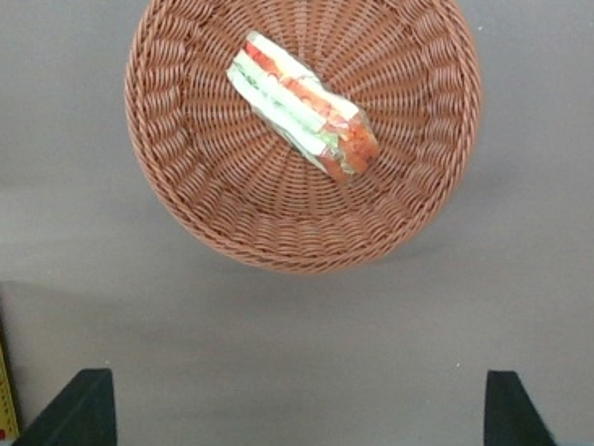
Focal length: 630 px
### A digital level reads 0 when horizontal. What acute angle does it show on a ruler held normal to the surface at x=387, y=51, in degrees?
87

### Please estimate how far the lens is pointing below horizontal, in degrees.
74

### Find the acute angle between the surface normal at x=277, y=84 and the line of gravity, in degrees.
47

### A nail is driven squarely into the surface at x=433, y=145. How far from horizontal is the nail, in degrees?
37

